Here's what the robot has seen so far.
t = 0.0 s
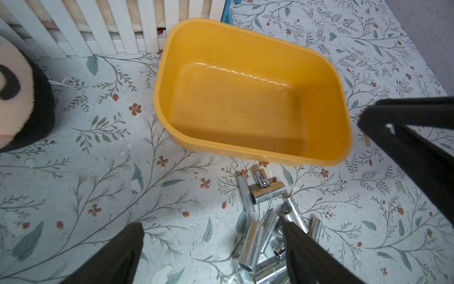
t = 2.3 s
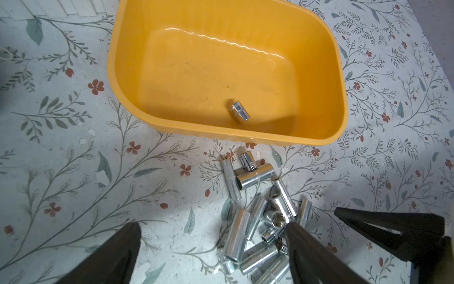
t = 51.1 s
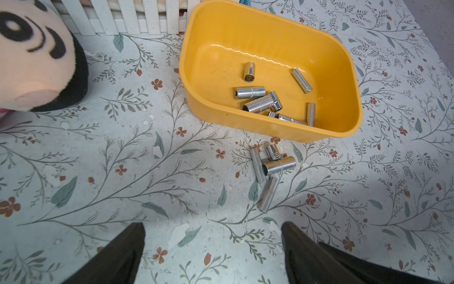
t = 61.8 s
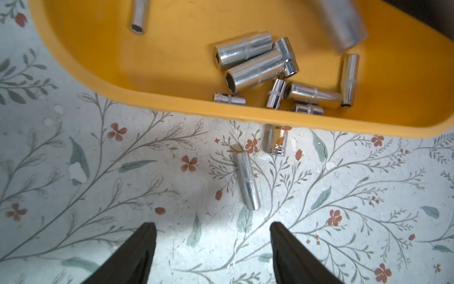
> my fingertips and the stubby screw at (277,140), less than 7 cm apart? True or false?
False
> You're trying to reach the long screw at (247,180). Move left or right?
Right
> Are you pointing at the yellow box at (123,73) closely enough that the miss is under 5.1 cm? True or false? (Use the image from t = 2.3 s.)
False
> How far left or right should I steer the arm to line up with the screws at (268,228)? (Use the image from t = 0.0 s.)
6.5 cm right
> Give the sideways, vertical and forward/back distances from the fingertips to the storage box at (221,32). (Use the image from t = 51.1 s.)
0.8 cm right, 11.8 cm up, 24.2 cm forward
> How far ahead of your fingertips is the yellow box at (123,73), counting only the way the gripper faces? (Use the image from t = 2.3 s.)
Approx. 9.6 cm
